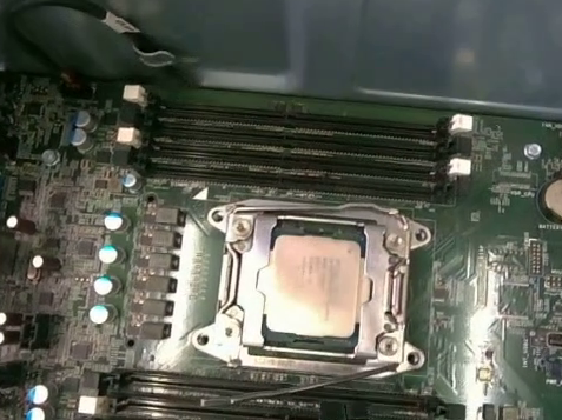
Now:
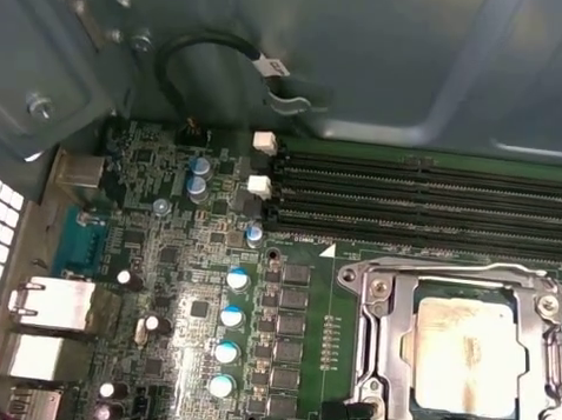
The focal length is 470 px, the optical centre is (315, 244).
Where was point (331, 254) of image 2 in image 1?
[203, 197]
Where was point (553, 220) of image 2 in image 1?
[412, 162]
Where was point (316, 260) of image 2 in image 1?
[189, 203]
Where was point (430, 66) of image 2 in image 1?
[264, 20]
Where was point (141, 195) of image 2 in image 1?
[33, 147]
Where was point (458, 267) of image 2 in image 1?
[317, 207]
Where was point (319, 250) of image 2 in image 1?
[193, 193]
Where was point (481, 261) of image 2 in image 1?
[342, 201]
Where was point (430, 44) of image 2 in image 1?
[253, 0]
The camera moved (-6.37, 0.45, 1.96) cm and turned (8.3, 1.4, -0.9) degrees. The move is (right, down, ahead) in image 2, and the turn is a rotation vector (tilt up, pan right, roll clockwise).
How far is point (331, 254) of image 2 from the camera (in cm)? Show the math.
In image 1: (203, 197)
Lens distortion: small
Corrected for the turn = (203, 197) rotated by (-8.3, -1.4, 0.9) degrees = (191, 263)
Disparity in x = 191 - 331 = -140 px
Pixels from centre = 191 - 315 = -124 px
Depth = (focal length * move right - pixels from centre * move ahead) / disparity = (470 * (-6.37) - (-124) * 1.96) / (-140) = (-2993.9 - (-243.04)) / (-140) = -2750.86 / (-140) = 19.6 cm
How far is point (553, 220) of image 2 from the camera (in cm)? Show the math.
In image 1: (412, 162)
Lens distortion: small
Corrected for the turn = (412, 162) rotated by (-8.3, -1.4, 0.9) degrees = (399, 233)
Disparity in x = 399 - 553 = -154 px
Pixels from centre = 399 - 315 = 84 px
Depth = (focal length * move right - pixels from centre * move ahead) / disparity = (470 * (-6.37) - 84 * 1.96) / (-154) = (-2993.9 - 164.64) / (-154) = -3158.54 / (-154) = 20.5 cm
